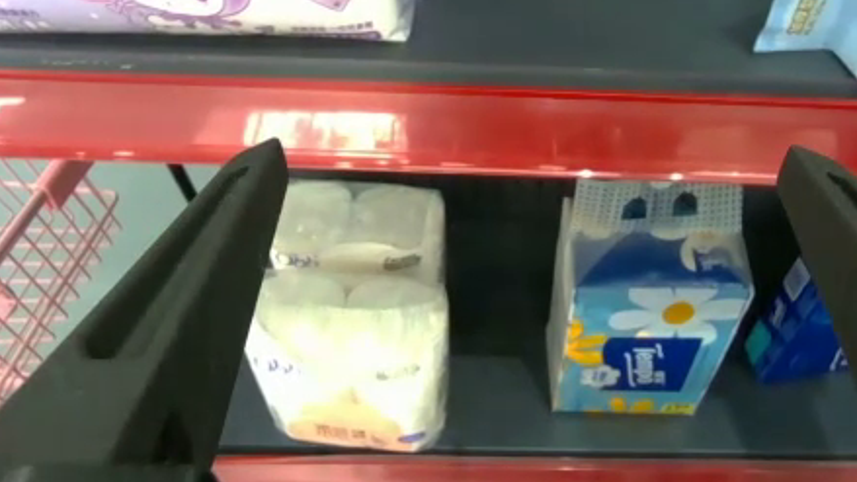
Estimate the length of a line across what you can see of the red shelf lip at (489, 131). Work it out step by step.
Actual size: about 3.8 cm
Edge pixels: (488, 173), (491, 89)
Size in the image = sqrt((491 - 488)^2 + (173 - 89)^2) = 84 px
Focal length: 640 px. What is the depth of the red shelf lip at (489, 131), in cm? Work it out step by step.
Distance = focal length * actual size / size in the image = 640 * 3.8 / 84 = 29.0 cm
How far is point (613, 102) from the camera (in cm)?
28.8
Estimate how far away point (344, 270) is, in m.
0.557
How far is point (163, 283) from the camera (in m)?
0.089
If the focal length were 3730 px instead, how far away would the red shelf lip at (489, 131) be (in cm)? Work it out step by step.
Distance = focal length * actual size / size in the image = 3730 * 3.8 / 84 = 168.7 cm
